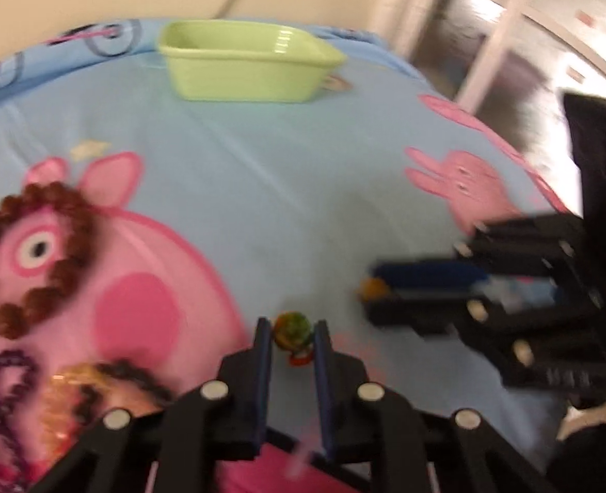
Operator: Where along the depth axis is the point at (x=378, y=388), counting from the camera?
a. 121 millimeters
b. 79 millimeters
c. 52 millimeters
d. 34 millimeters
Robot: b. 79 millimeters
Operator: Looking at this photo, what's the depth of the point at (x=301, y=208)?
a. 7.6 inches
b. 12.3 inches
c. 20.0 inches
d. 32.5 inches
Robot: a. 7.6 inches
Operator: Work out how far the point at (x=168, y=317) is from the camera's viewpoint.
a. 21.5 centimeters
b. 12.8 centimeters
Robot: b. 12.8 centimeters
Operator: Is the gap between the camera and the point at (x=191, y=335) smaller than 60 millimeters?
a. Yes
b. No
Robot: b. No
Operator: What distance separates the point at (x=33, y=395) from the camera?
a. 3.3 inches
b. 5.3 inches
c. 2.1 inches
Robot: a. 3.3 inches
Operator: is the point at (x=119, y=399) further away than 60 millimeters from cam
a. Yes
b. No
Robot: a. Yes
